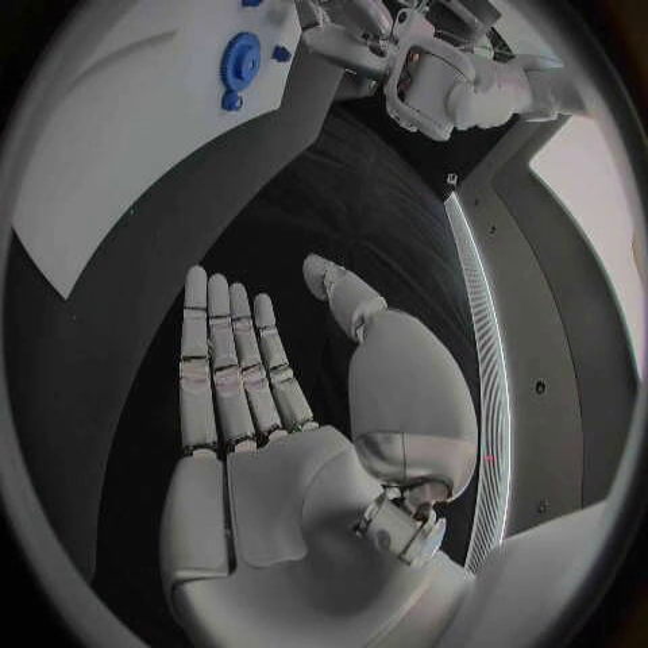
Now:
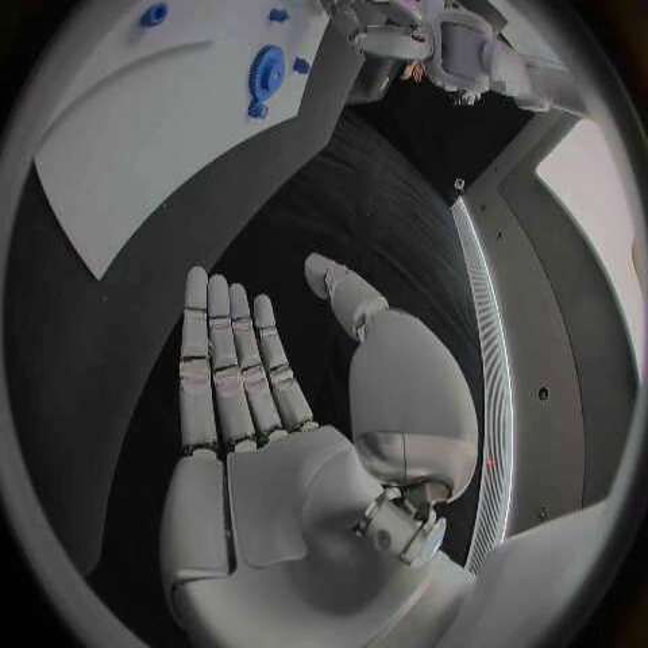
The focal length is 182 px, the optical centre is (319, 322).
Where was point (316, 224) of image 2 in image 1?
[306, 223]
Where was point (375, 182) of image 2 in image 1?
[367, 179]
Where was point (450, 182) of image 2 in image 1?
[442, 177]
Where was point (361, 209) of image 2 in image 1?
[352, 207]
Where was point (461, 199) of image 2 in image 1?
[453, 194]
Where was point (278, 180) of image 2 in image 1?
[263, 177]
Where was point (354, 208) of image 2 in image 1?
[345, 205]
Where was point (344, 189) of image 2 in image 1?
[335, 186]
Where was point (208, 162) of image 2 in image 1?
[178, 161]
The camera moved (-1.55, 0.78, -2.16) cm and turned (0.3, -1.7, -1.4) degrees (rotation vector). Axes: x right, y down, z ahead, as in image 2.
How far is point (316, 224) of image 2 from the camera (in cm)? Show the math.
Same point in image 1: (306, 223)
Lens distortion: too large to triangulate
Depth ~ 86.9 cm
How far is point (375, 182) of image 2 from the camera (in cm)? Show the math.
Same point in image 1: (367, 179)
Lens distortion: too large to triangulate
Depth ~ 126.9 cm
